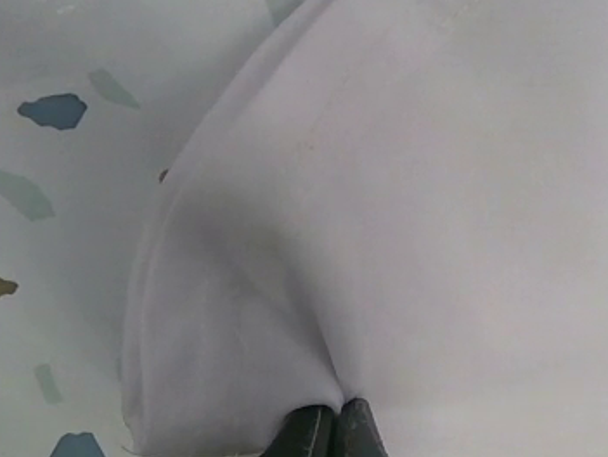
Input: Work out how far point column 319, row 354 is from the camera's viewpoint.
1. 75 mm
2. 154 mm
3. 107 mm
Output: 2
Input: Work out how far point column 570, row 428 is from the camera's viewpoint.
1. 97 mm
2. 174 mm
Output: 2
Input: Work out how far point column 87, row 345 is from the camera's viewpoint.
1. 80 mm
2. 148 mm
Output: 2
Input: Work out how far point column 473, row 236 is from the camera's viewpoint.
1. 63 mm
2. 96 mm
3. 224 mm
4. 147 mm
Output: 4
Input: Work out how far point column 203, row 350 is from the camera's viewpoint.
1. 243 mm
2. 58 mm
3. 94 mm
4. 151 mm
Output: 4
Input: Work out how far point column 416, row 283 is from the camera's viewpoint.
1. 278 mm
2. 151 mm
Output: 2
